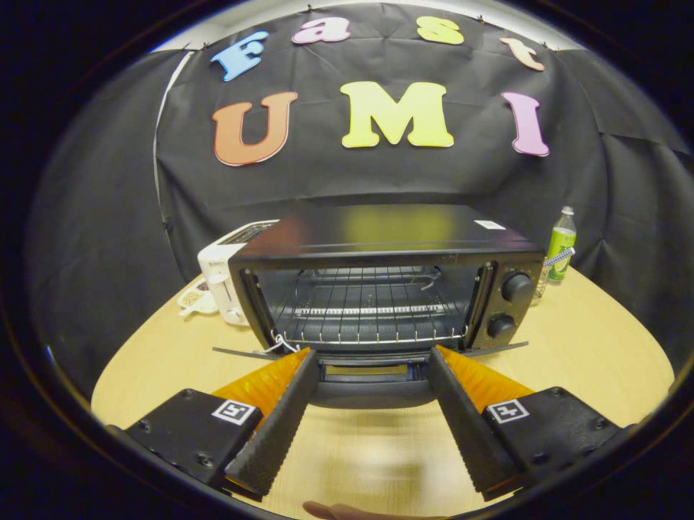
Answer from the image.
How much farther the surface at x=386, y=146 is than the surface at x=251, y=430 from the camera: 59.2 centimetres.
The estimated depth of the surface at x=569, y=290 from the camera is 39.7 centimetres.
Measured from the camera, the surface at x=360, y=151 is 66.4 centimetres away.
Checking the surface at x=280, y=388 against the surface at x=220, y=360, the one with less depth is the surface at x=280, y=388.
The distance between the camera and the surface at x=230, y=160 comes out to 68.0 centimetres.
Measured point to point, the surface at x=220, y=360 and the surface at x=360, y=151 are 71.7 centimetres apart.
